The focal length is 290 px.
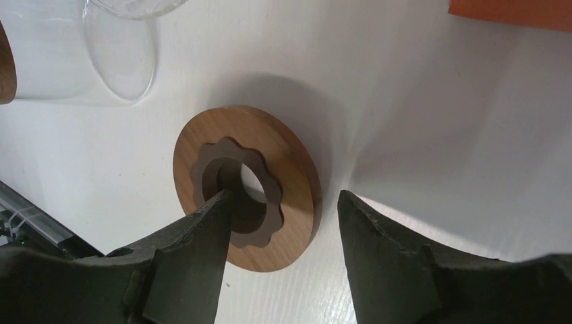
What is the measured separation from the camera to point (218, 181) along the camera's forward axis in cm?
18.3

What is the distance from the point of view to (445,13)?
0.377ft

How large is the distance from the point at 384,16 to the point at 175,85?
0.143 m

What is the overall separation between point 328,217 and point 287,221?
0.031 meters

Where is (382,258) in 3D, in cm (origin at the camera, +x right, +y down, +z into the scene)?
(2.6, 2.7, 8.1)

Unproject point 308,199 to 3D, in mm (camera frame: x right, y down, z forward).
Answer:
(10, 18, 141)

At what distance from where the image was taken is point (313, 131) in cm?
15.9

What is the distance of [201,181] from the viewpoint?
17.5cm

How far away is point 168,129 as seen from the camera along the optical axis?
0.219 metres

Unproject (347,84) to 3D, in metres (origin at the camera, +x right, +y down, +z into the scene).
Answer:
(0.029, -0.038, 0.142)

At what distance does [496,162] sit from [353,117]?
0.211 feet

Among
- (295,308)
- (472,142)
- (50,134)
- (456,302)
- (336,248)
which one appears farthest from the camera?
(50,134)

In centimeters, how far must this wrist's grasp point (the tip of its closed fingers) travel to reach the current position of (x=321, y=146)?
3.3

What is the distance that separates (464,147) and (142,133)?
0.225m

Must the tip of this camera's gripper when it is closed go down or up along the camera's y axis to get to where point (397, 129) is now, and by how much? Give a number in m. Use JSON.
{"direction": "up", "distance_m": 0.032}

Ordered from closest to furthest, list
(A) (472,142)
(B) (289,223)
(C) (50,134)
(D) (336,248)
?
(A) (472,142), (B) (289,223), (D) (336,248), (C) (50,134)

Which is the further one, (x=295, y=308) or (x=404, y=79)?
(x=295, y=308)

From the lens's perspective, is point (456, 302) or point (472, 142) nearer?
point (456, 302)

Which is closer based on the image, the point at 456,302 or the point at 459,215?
the point at 456,302

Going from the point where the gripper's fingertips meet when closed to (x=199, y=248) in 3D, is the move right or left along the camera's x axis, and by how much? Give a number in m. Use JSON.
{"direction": "left", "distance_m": 0.026}

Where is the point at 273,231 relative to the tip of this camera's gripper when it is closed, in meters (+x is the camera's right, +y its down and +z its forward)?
(-0.006, 0.020, 0.008)

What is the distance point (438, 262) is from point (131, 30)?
237 millimetres

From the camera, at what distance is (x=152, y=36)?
20.0 centimetres

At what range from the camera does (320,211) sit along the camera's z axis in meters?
0.154

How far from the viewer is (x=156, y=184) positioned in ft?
0.808

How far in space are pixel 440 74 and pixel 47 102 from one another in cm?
36.5

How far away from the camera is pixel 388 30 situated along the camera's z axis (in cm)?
12.7
